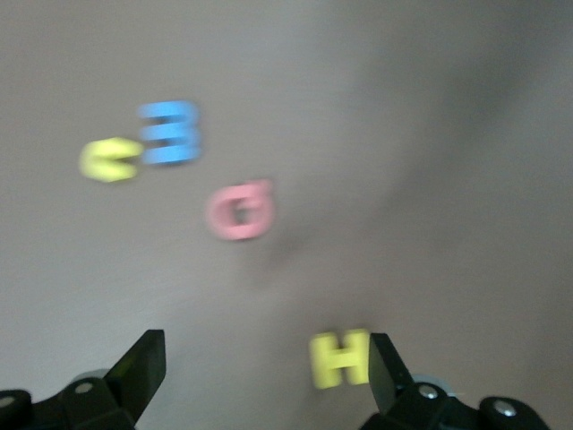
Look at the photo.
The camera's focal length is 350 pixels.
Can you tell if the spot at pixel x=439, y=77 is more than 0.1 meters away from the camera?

yes

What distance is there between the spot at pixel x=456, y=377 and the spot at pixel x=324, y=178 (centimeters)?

14.9 centimeters

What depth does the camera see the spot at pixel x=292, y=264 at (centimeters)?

21.5 centimeters

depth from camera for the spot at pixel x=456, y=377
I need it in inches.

8.4 inches

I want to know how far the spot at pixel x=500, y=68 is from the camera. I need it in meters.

0.212 meters

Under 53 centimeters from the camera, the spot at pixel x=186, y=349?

yes

